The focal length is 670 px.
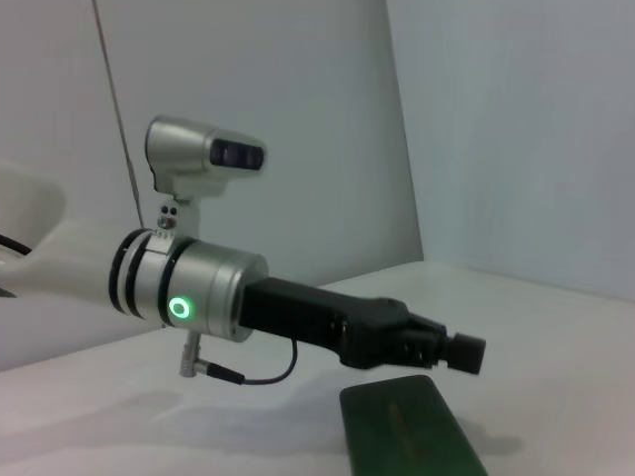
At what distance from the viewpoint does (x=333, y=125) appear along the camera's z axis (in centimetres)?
90.7

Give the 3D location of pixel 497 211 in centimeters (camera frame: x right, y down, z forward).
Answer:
(21.6, -3.1, 80.3)

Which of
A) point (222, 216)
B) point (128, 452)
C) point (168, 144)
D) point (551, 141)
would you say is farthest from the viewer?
point (222, 216)

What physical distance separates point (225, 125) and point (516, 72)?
350 mm

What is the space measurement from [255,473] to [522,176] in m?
0.452

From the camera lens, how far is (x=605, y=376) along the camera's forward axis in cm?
51.2

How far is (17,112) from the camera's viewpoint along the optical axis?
73.7cm

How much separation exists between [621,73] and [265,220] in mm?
464

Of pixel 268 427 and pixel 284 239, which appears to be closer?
pixel 268 427

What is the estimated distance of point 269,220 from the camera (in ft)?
2.926

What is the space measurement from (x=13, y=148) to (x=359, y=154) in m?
0.432

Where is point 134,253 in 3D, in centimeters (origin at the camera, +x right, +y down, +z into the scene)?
(-11.1, 0.9, 41.3)

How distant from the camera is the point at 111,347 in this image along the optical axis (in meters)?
0.807

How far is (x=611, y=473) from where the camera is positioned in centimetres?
38.8

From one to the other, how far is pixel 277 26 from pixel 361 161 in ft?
0.705

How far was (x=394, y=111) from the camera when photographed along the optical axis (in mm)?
947

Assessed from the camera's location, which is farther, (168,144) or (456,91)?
(456,91)

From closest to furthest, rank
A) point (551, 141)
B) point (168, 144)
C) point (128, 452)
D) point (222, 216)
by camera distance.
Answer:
point (168, 144)
point (128, 452)
point (551, 141)
point (222, 216)

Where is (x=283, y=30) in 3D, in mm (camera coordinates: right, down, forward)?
(-43, -261, 850)

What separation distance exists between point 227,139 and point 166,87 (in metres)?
0.402

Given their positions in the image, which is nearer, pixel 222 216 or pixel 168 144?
pixel 168 144

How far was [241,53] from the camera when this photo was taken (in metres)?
0.832

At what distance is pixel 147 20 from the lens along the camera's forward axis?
775 millimetres
